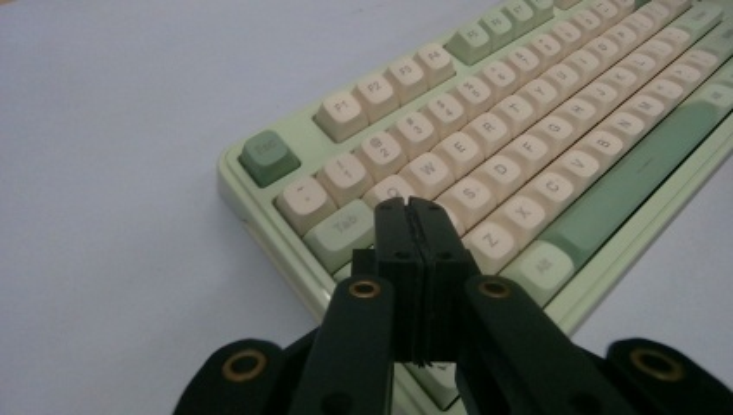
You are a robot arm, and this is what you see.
Euclidean distance the green Esc key at (268, 156) to the Tab key at (346, 229): 43 millimetres.
point (688, 21) distance from point (590, 315): 191 millimetres.
point (343, 106) distance from point (545, 213): 93 millimetres.
point (346, 275) / point (516, 263) distance: 61 millimetres.
camera depth of point (139, 177): 190 millimetres.
depth of the Tab key at (346, 229): 137 millimetres.
camera-to-green Esc key at (268, 156) distance: 148 millimetres.
front-most of point (346, 275), point (688, 21): Point (346, 275).
